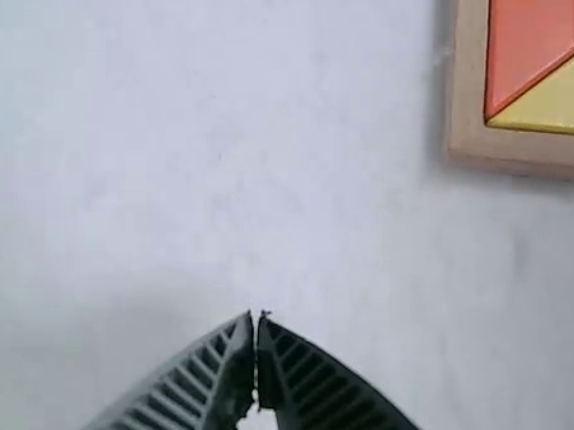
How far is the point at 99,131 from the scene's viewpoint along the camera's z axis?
173mm

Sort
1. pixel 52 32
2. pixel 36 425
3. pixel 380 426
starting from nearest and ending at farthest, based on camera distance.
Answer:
pixel 380 426
pixel 36 425
pixel 52 32

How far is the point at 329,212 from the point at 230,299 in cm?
3.8

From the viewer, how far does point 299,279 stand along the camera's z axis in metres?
0.160

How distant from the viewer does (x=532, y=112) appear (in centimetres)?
16.8

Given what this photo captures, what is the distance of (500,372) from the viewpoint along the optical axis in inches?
5.95

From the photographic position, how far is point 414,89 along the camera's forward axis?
17.4 cm

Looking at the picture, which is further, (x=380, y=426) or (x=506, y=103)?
(x=506, y=103)

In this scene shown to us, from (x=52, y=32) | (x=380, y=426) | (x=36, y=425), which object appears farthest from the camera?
(x=52, y=32)

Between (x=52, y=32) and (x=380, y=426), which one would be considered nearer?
(x=380, y=426)

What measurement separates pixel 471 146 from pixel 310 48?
57 millimetres

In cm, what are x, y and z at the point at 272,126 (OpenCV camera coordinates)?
(-0.4, -2.7, 17.2)

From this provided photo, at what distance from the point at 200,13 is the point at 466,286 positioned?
0.116 metres

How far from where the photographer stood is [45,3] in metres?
0.186

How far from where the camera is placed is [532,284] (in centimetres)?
15.8

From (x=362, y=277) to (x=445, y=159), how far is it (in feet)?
0.140

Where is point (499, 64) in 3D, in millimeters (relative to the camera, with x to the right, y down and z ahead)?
(63, -44, 171)

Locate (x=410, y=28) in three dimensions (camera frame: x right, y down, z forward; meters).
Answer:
(0.038, -0.058, 0.180)

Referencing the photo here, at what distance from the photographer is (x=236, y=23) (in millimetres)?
182

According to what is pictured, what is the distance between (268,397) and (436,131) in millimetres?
97

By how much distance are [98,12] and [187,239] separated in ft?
0.263

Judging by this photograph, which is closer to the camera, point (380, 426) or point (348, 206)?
point (380, 426)

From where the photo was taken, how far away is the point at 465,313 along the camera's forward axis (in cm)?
15.6
